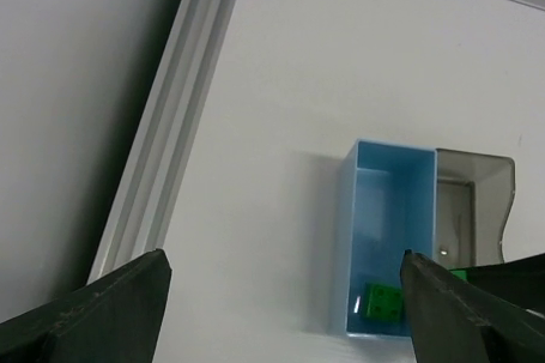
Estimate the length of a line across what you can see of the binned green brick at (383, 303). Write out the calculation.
Real size ≈ 3.3 cm
Edge pixels: (381, 321), (386, 284)
Size in pixels = √((386 − 381)² + (321 − 284)²) = 37 px
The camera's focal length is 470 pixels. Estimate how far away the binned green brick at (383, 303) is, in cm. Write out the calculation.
Depth = focal length × real size ÷ size in pixels = 470 × 3.3 ÷ 37 = 41.9 cm
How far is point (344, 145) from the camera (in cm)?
48.2
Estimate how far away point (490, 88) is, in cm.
52.4
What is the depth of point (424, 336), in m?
0.121
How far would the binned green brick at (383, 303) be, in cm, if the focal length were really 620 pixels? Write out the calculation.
Depth = focal length × real size ÷ size in pixels = 620 × 3.3 ÷ 37 = 55.3 cm
